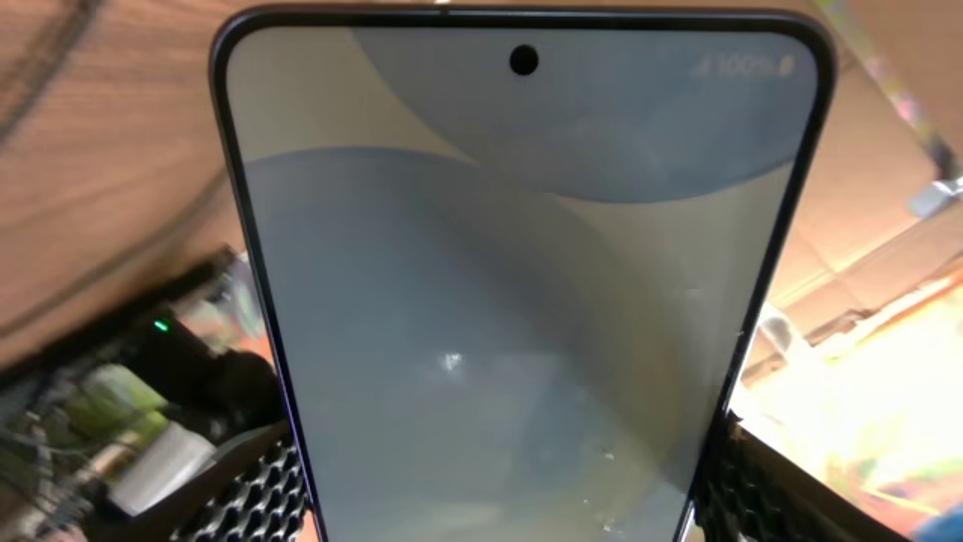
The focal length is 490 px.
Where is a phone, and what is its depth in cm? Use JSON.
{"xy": [519, 172], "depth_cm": 6.5}
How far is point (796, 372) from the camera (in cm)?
97.9
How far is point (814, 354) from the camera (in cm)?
95.5
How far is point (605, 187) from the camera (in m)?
0.065
